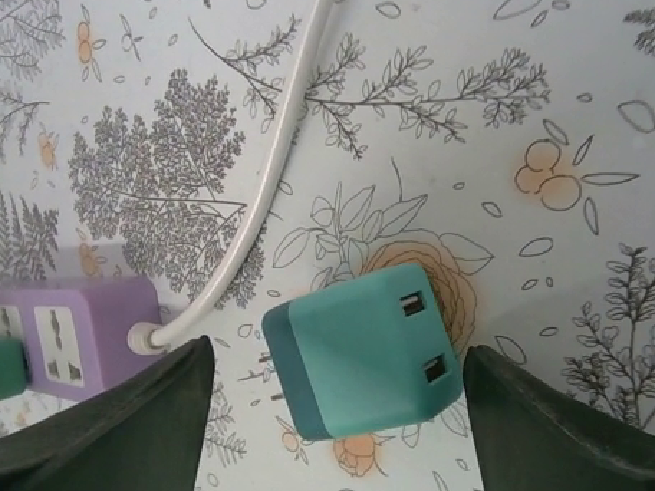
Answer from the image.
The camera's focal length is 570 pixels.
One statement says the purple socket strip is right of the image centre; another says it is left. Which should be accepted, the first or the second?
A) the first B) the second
B) the second

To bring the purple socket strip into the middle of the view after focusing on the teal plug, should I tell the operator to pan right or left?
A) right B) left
B) left

